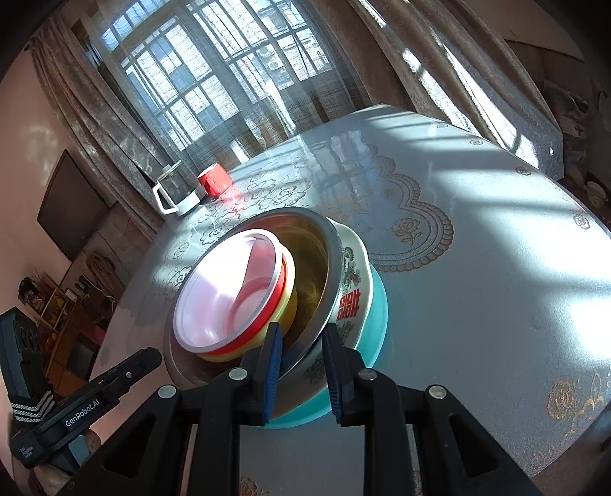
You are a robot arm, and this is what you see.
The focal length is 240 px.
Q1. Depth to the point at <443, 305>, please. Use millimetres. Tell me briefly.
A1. Close to 163 mm.

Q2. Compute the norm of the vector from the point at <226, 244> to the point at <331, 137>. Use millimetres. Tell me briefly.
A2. Roughly 516 mm in a straight line.

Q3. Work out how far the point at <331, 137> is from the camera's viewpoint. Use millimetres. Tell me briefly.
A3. Roughly 577 mm from the viewpoint.

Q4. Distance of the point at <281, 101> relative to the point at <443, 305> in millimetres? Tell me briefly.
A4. Around 1081 mm, point to point.

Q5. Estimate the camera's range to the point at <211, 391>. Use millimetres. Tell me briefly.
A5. Maybe 66 mm.

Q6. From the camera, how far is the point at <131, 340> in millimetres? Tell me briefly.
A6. Looks like 360 mm.

